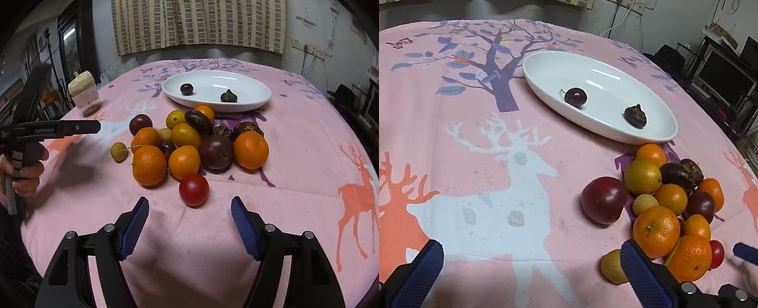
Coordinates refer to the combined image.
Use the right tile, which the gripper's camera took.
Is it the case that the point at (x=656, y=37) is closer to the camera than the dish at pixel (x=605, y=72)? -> no
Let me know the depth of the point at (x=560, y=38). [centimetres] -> 58.4 centimetres
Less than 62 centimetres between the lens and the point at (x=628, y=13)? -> no
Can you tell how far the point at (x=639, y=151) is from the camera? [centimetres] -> 24.6 centimetres
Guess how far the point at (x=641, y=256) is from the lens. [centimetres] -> 9.1 centimetres
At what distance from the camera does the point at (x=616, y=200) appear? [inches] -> 6.5 inches
